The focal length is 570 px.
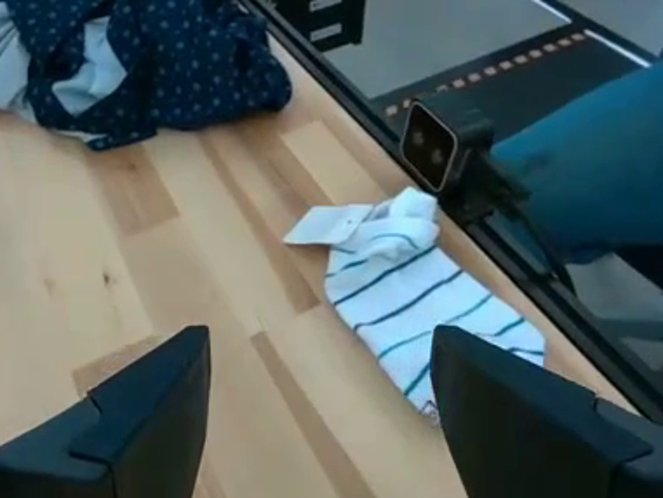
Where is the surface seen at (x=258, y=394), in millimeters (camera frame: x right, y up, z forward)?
(-35, -69, 265)

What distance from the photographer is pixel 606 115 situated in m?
0.758

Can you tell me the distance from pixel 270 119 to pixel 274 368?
7.63 inches

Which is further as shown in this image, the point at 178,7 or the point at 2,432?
the point at 178,7

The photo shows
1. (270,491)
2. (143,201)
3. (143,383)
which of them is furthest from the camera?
(143,201)

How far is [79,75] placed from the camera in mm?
375

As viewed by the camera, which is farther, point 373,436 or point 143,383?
point 373,436

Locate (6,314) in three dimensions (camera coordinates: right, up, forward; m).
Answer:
(-0.177, -0.036, 0.288)

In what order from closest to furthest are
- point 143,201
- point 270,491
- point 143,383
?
1. point 143,383
2. point 270,491
3. point 143,201

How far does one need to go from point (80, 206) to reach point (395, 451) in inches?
9.31

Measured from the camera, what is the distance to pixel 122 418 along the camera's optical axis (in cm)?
6.6

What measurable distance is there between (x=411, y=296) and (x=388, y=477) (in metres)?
0.090

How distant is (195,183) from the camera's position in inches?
13.95

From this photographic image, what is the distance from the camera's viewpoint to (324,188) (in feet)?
1.157

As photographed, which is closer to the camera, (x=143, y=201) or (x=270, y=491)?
(x=270, y=491)

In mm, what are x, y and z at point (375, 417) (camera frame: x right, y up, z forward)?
(19, -77, 260)

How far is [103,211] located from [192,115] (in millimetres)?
93

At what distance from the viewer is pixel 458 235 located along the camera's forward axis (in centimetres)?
33.0

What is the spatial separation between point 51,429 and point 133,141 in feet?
1.129

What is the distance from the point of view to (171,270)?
1.016ft

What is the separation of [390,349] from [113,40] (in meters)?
0.277

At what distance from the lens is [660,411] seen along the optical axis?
0.266 m

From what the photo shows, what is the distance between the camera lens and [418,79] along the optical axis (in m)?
1.772
